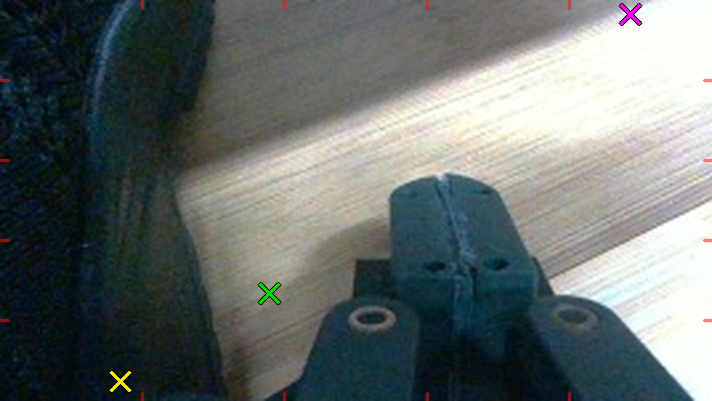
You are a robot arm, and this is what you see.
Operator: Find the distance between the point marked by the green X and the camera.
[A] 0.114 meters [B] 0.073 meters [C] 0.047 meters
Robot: A
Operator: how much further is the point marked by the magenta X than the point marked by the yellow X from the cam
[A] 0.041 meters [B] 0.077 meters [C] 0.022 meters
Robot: B
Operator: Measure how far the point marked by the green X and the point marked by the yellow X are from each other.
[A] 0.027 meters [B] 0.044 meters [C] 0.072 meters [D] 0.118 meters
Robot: B
